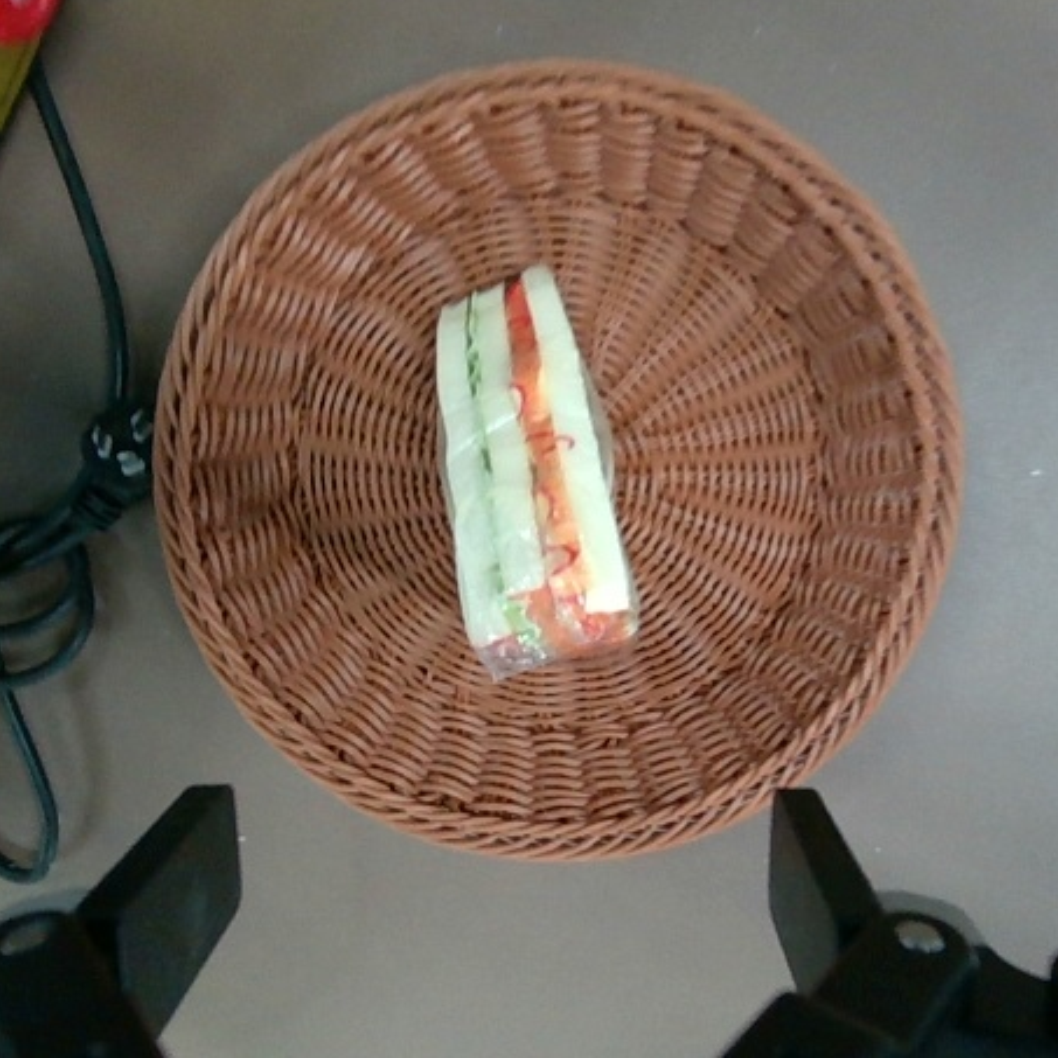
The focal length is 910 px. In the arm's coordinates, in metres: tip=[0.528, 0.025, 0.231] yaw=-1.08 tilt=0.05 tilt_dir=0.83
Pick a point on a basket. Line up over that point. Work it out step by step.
Basket: pixel (806, 615)
Spot straight below the gripper: (540, 652)
Offset right in the image ≈ 0.102 m
Offset up in the image ≈ -0.016 m, after correcting for the viewing angle (in raw pixels, the point is above the landing spot)
Image right, in the arm's axes = (cos(yaw), sin(yaw)) = (cos(-1.08), sin(-1.08)) = (0.471, -0.882)
Image up, in the arm's axes = (-sin(yaw), cos(yaw)) = (0.882, 0.471)
Move = offset right * image right + offset up * image up = 0.102 * (0.471, -0.882) + (-0.016) * (0.882, 0.471) = (0.034, -0.097) m
Goal = tip + move = (0.528, 0.025) + (0.034, -0.097) = (0.562, -0.072) m
Length of the move = sqrt(0.034^2 + (-0.097)^2) = 0.103 m
Lined up already (within 0.02 m)? 0.103 >= 0.02, so no
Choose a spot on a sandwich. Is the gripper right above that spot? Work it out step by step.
Sandwich: pixel (533, 479)
Spot straight below the gripper: (540, 652)
Offset right in the image ≈ -0.003 m
Offset up in the image ≈ 0.048 m
Image right, in the arm's axes = (cos(yaw), sin(yaw)) = (cos(-1.08), sin(-1.08)) = (0.471, -0.882)
Image up, in the arm's axes = (-sin(yaw), cos(yaw)) = (0.882, 0.471)
Move = offset right * image right + offset up * image up = -0.003 * (0.471, -0.882) + 0.048 * (0.882, 0.471) = (0.041, 0.025) m
Goal = tip + move = (0.528, 0.025) + (0.041, 0.025) = (0.569, 0.050) m
Length of the move = sqrt(0.041^2 + 0.025^2) = 0.048 m
Lined up (within 0.02 m)? 0.048 >= 0.02, so no
